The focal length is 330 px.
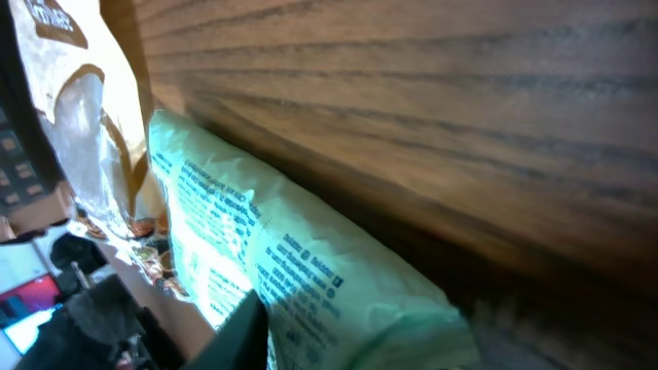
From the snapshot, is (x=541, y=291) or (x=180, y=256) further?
(x=180, y=256)

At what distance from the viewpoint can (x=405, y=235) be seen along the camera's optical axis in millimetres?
77

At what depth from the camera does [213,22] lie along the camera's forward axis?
0.325ft

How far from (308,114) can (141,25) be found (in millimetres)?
99

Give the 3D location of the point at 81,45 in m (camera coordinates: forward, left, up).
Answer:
(0.167, 0.123, 0.070)

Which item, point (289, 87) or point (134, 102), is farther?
point (134, 102)

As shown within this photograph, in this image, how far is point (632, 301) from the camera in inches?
1.95

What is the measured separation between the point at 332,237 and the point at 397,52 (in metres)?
0.040

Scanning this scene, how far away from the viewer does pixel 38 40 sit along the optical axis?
188 mm

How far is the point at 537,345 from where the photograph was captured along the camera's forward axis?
6.3 centimetres

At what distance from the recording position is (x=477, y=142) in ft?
0.188

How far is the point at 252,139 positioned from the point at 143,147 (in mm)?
95

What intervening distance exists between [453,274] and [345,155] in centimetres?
3.6

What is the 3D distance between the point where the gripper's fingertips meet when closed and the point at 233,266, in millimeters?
29

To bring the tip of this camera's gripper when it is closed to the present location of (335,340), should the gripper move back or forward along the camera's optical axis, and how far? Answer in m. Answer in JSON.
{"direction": "back", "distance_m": 0.030}

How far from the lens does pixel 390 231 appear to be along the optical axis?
0.080m

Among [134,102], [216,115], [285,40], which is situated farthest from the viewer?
[134,102]

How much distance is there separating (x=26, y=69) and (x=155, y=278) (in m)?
0.152

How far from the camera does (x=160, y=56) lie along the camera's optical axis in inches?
5.21

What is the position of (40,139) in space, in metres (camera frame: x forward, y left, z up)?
(0.387, 0.334, 0.052)

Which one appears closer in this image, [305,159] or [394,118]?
[394,118]

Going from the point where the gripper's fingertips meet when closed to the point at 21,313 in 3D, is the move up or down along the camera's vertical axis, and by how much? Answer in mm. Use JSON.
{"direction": "down", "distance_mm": 908}

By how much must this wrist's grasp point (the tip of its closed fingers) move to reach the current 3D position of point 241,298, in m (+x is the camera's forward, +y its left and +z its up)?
(0.004, 0.025, 0.001)

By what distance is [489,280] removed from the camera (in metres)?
0.065

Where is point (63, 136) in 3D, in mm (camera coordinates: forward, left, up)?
(201, 160, 29)

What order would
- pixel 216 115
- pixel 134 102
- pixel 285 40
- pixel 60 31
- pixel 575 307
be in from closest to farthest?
1. pixel 575 307
2. pixel 285 40
3. pixel 216 115
4. pixel 134 102
5. pixel 60 31

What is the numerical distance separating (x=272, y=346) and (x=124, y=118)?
13.3 cm
